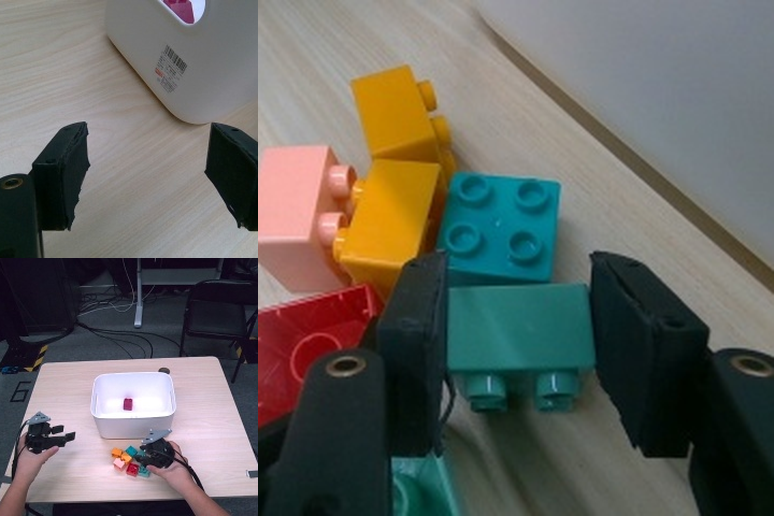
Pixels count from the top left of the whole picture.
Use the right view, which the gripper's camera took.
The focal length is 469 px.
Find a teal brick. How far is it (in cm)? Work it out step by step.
Position in the image: (502, 228)
Edges: (442, 226), (556, 238)
Size in pixels = √((556 - 442)² + (238 - 226)²) = 115 px
Real size ≈ 3.0 cm
Distance = focal length × real size / size in pixels = 469 × 3.0 / 115 = 12.2 cm
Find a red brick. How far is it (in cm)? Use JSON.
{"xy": [297, 349], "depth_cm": 11.2}
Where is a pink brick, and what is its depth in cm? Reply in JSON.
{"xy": [293, 215], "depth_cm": 11.9}
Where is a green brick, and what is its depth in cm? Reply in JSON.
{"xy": [519, 330], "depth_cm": 8.6}
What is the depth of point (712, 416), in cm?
6.5
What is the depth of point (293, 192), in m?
0.122
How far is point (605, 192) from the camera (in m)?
0.152
